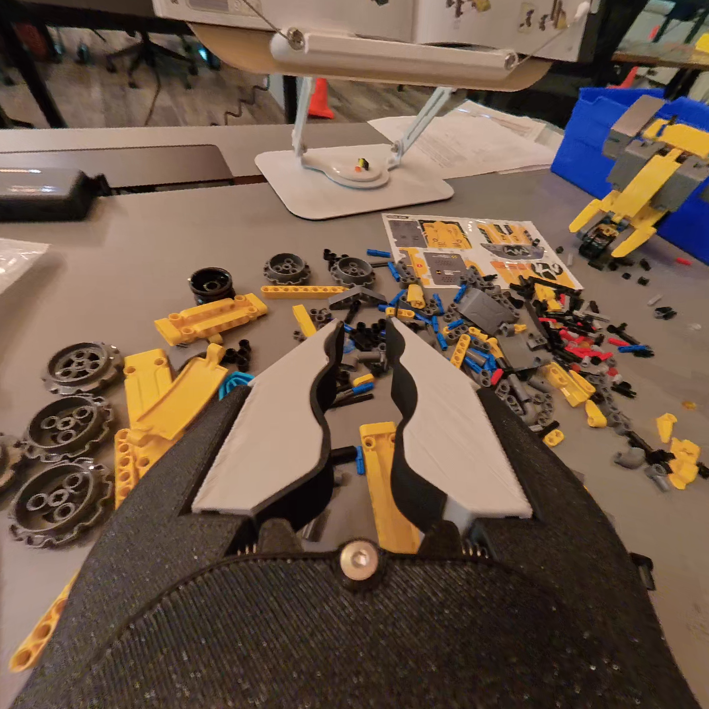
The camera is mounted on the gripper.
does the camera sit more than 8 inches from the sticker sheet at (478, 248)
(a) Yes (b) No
a
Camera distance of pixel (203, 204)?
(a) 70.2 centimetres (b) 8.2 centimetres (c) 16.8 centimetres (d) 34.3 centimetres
d
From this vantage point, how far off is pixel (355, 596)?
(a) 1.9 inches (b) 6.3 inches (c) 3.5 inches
a
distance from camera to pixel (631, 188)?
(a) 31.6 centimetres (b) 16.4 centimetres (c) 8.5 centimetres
a
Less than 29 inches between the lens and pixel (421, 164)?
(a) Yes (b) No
a
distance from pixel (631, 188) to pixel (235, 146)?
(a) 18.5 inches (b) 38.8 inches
a
